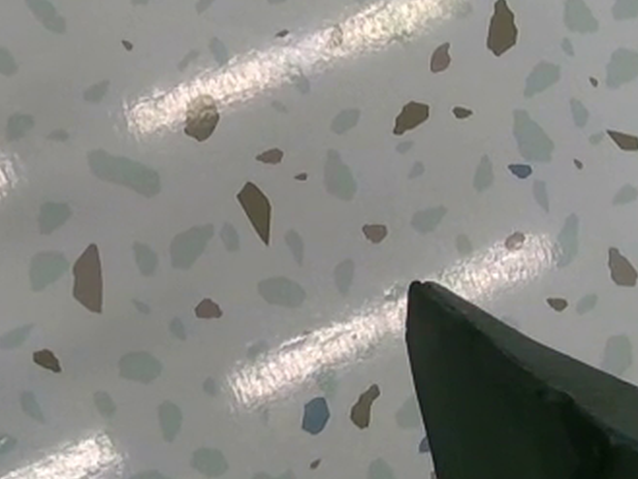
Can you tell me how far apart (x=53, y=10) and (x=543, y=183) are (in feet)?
0.742

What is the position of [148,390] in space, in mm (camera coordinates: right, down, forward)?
(-70, 62, 310)

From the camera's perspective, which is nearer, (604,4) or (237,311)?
(237,311)

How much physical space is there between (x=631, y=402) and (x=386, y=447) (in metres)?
0.258

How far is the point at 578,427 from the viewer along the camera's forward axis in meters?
0.086

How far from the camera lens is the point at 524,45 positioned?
0.344 m

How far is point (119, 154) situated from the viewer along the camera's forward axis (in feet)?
0.976

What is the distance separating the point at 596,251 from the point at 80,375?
235 mm

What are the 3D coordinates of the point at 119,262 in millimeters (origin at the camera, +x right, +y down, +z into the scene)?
(-81, 10, 302)

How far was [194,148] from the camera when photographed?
306 mm

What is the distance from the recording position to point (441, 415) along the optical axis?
133 mm

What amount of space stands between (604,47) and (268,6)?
0.517ft

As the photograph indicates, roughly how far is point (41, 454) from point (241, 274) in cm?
10.8

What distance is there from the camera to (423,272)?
1.115 feet

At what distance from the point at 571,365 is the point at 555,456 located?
1.9 cm

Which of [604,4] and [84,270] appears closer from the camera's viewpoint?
[84,270]

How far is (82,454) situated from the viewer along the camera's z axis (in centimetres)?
30.4

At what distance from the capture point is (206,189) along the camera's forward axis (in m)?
0.309

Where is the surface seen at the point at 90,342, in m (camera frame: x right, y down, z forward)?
(-0.093, 0.042, 0.301)

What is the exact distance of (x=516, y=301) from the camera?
0.354 metres
